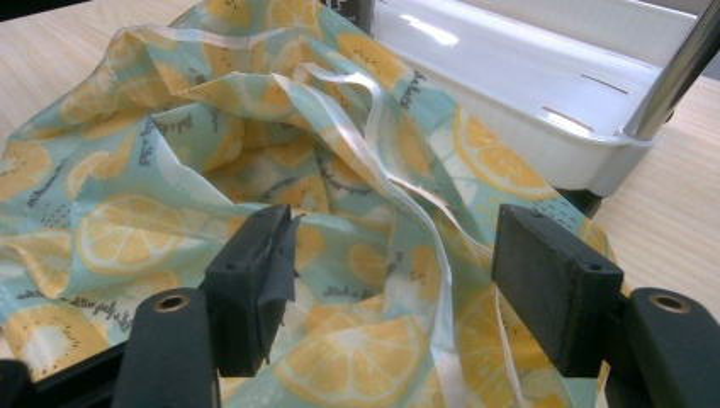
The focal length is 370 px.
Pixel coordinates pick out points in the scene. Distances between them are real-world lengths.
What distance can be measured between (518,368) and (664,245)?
6.32 inches

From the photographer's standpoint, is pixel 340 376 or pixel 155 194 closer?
pixel 340 376

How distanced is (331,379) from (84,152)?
0.182 metres

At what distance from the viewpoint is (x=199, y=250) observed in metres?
0.163

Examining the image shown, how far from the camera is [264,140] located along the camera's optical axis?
0.214m

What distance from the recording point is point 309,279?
184 mm

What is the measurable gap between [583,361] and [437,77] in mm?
172

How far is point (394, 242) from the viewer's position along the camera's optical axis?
6.27 inches

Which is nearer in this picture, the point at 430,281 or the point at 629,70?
the point at 430,281

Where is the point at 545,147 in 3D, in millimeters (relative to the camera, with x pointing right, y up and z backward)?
(94, 29, -186)

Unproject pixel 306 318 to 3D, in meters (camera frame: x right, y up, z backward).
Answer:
(-0.023, -0.050, -0.160)

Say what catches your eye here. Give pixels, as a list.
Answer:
- bag [255,170]

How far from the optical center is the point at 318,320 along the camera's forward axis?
0.157 metres

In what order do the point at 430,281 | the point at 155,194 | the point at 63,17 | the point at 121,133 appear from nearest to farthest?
1. the point at 430,281
2. the point at 155,194
3. the point at 121,133
4. the point at 63,17

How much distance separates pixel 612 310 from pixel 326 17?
18.3 centimetres

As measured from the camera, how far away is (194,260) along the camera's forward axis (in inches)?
6.49

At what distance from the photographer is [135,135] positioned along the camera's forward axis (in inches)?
5.77

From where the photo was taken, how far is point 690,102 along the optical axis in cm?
33.1
